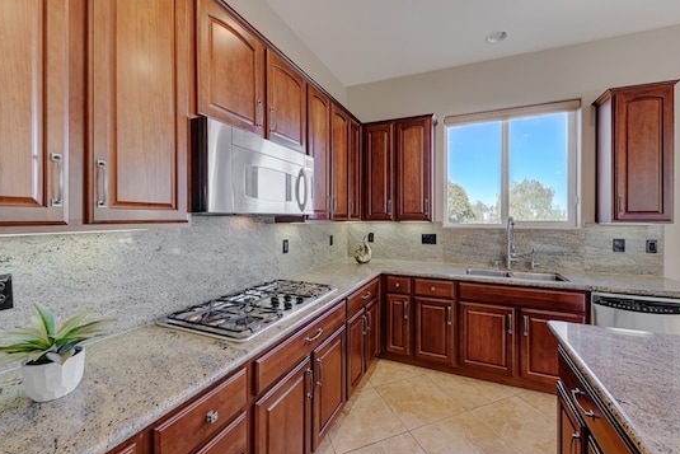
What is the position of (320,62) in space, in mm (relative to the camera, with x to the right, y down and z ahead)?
(-194, -1746, 3131)

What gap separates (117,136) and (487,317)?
272 cm

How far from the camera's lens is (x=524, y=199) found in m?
2.97

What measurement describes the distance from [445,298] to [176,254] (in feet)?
7.07

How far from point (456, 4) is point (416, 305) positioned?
249 cm

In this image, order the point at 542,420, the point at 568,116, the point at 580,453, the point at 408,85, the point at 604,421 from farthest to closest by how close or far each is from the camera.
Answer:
the point at 408,85 → the point at 568,116 → the point at 542,420 → the point at 580,453 → the point at 604,421

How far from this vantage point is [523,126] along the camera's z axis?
295 centimetres

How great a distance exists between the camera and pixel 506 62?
113 inches

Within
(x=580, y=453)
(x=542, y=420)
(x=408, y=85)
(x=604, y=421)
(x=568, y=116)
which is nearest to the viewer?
(x=604, y=421)

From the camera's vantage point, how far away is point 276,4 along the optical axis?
89.9 inches

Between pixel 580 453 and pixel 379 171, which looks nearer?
pixel 580 453

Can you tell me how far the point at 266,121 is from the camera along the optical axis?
174 centimetres

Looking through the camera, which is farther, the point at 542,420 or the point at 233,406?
the point at 542,420

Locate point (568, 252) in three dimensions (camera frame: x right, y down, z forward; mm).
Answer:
(2160, 235, 2727)

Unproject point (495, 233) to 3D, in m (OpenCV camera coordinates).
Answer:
(1.61, 0.06, 3.01)

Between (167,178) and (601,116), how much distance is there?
10.9 feet

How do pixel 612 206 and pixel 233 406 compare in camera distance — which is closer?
pixel 233 406

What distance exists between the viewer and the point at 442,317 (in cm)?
268

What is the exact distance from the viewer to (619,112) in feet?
7.47

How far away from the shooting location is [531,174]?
115 inches

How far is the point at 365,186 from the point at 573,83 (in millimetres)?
2179

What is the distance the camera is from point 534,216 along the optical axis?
2.93 metres

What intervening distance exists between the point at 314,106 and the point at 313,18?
2.62 feet
